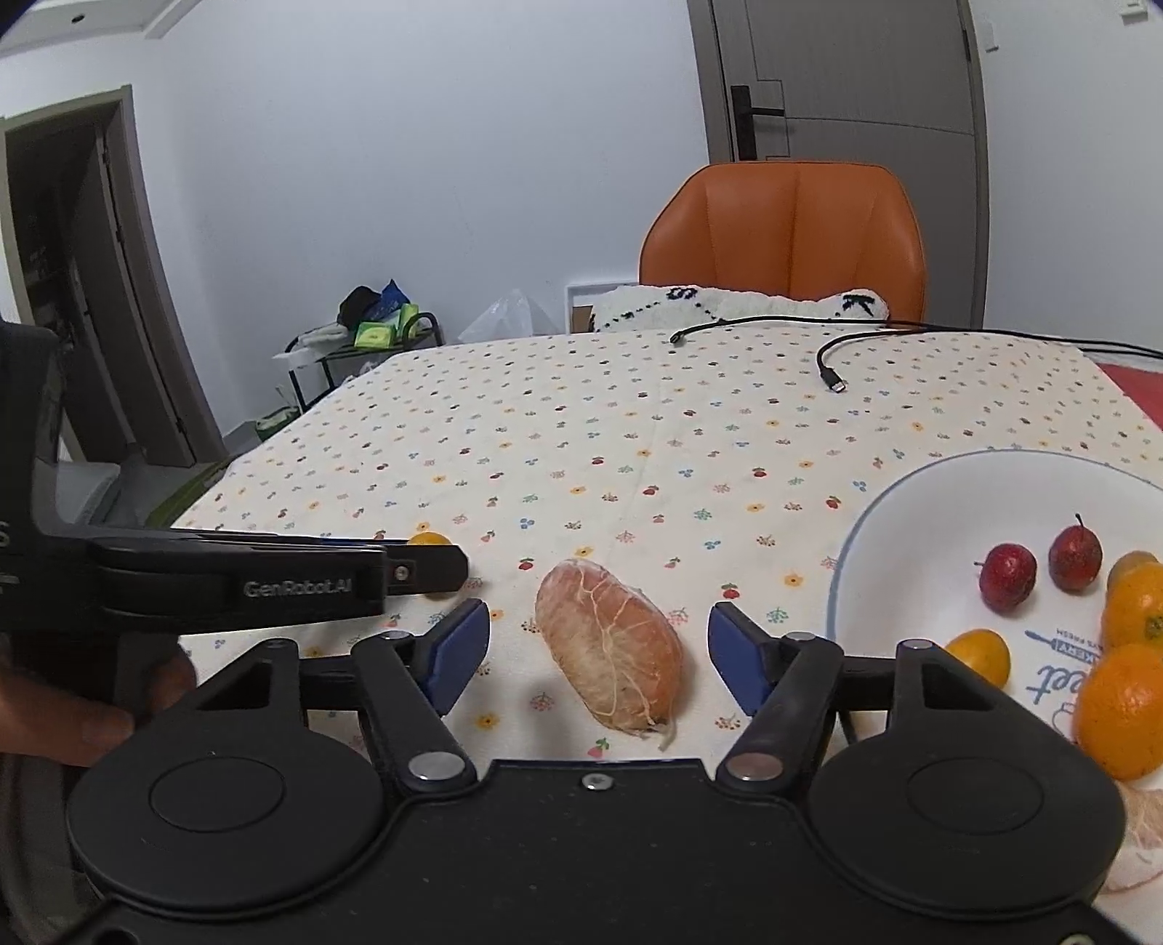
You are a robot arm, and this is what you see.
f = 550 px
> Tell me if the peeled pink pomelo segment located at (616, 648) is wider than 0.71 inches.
yep
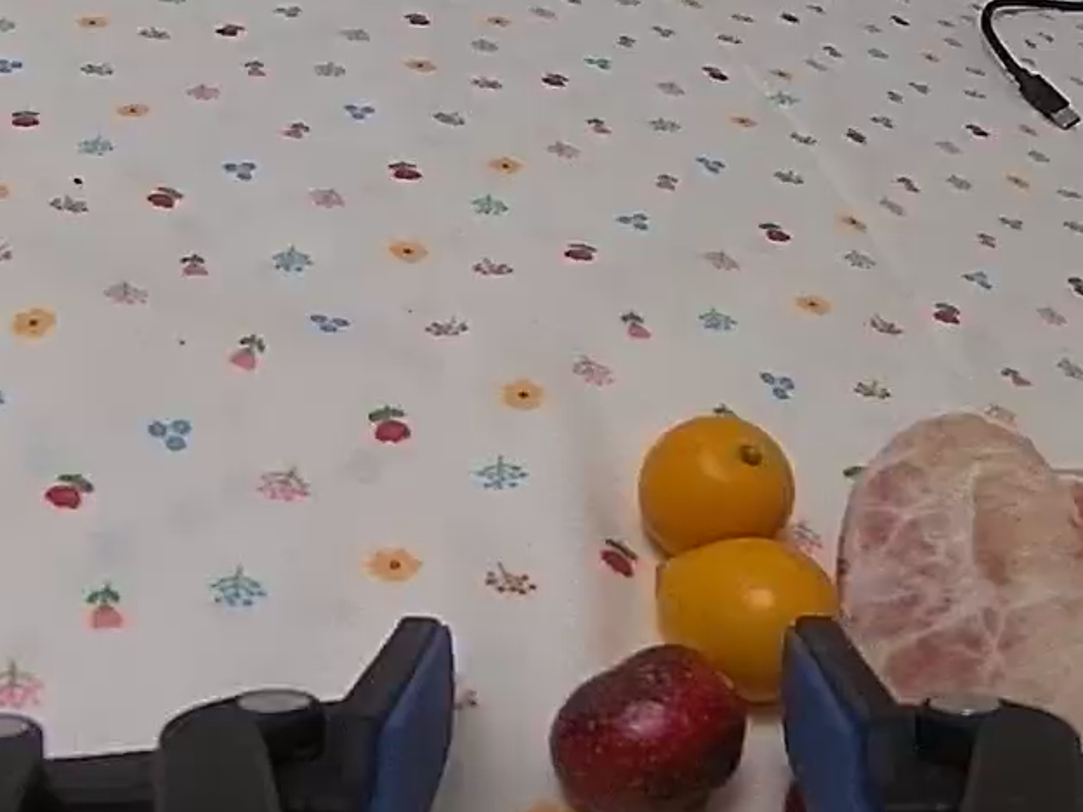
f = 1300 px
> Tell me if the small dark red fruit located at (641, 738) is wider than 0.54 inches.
yep
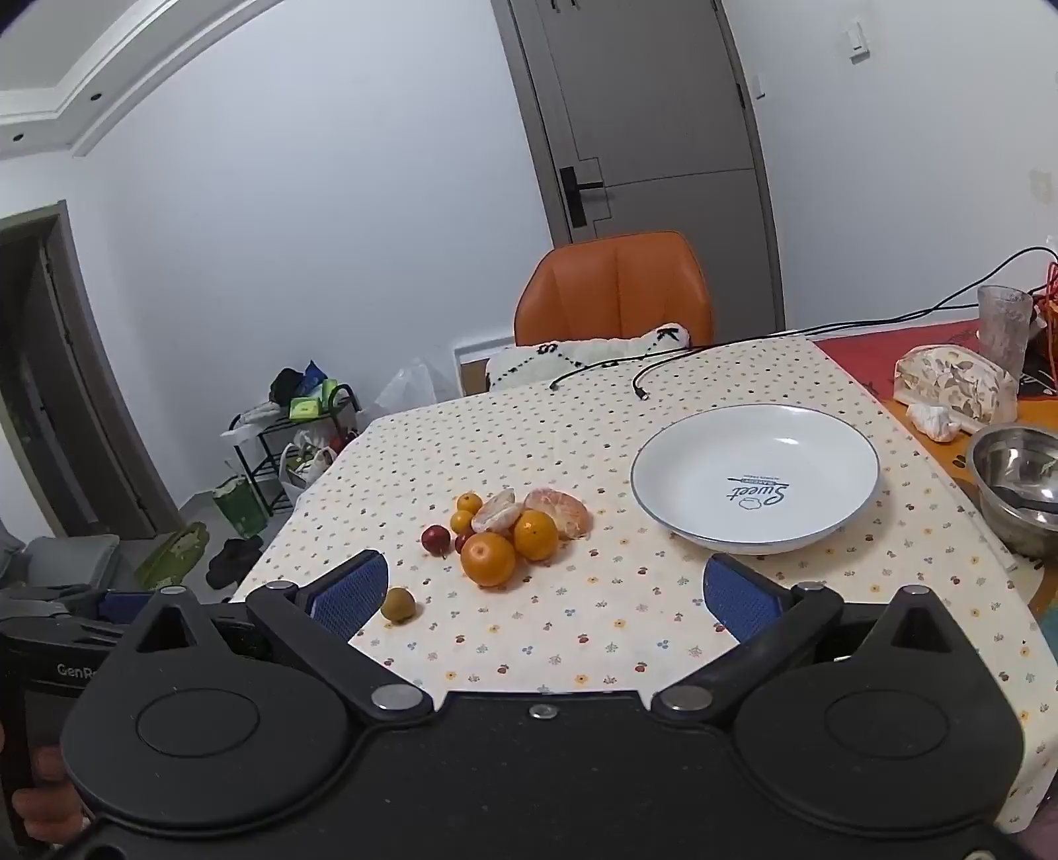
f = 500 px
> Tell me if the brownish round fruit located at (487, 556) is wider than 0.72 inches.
yep
